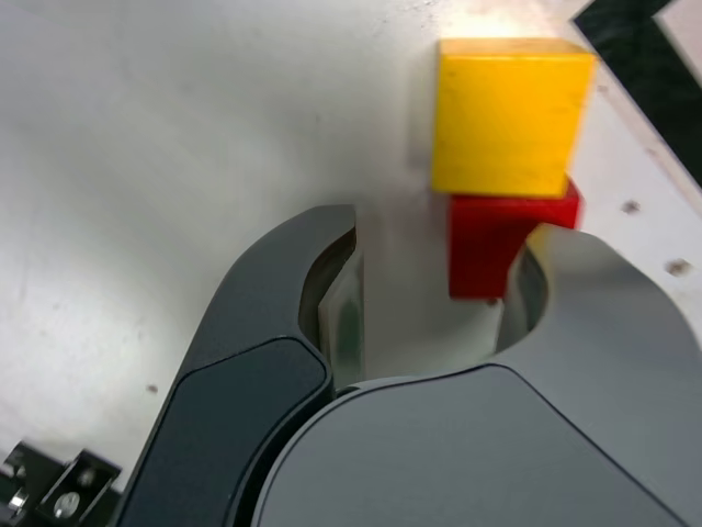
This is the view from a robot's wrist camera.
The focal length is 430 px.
Operator: Can you tell if the spot at (305, 35) is more than 3 in away from the camera? (Y/N)
Robot: Y
Operator: does the spot at (553, 103) sit further than 7.3 in away from the lens
(Y/N)
Robot: N
Operator: i need the depth for the spot at (262, 85)
No need to be exact.
Robot: about 7 in
Operator: In this picture, how far from the camera is the spot at (697, 175)? No need to be exact.
Robot: about 6 in
Operator: How far from the spot at (262, 85) is the spot at (592, 22)? No need to be exact.
Robot: about 5 in
Operator: Guess how far the spot at (592, 22) is from the lens. No need to be exact.
Robot: about 6 in
